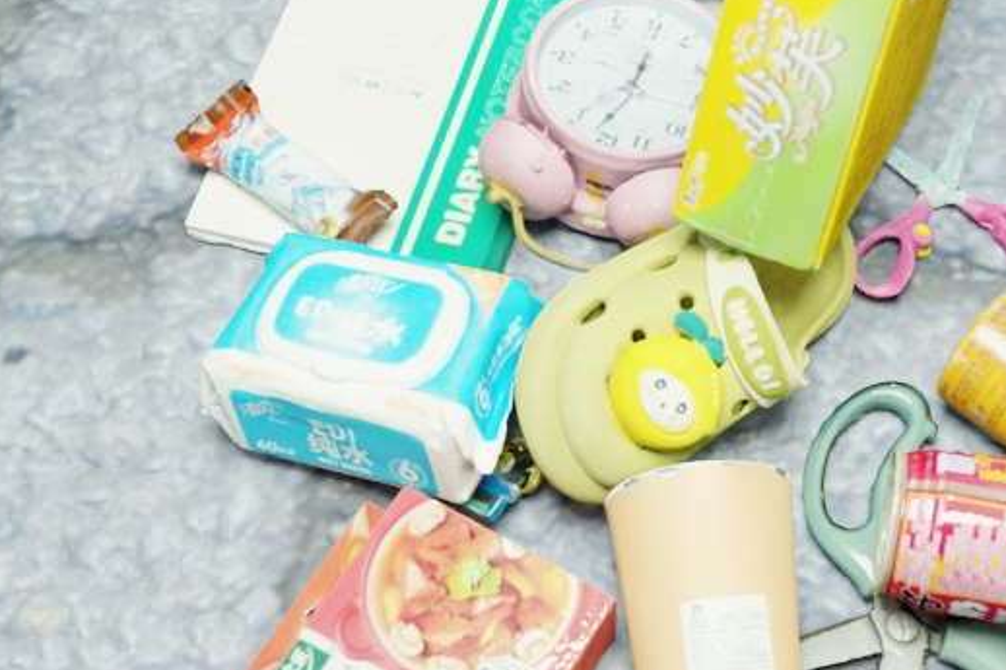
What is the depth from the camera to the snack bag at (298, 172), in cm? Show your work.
Opposite edges: (205, 111), (369, 240)
True span parallel to the image plane: about 9.7 cm
Span in pixels = sqrt((369 - 205)^2 + (240 - 111)^2) = 209 px
Focal length: about 1780 px
Depth = focal length * true span / span in pixels = 1780 * 9.7 / 209 = 82.6 cm
